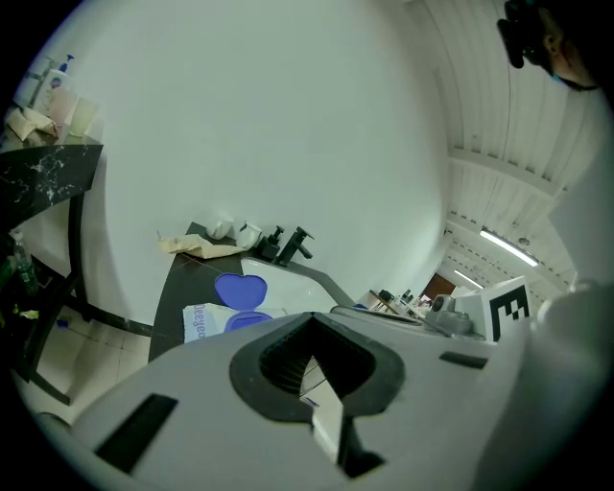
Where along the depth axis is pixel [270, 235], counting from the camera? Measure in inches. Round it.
23 in

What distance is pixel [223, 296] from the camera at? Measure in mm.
231 mm

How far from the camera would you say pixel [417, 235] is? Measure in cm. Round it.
150 cm

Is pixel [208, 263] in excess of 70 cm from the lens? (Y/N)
N

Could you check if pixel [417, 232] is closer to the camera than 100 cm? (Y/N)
N

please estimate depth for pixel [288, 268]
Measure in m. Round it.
0.65 m

